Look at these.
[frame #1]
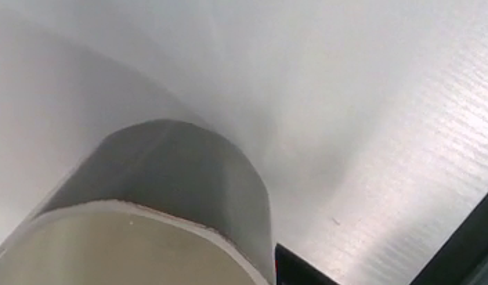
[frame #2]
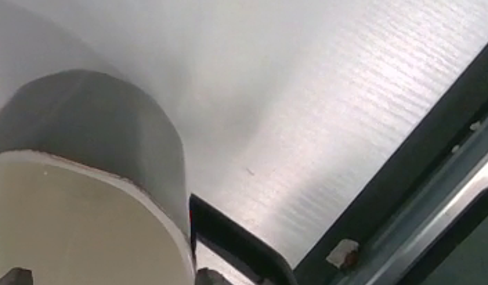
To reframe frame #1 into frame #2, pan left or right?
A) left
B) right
B)
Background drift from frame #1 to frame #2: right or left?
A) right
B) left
B)
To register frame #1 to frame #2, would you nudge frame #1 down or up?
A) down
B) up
B)
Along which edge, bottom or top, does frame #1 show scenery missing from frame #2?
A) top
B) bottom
A)
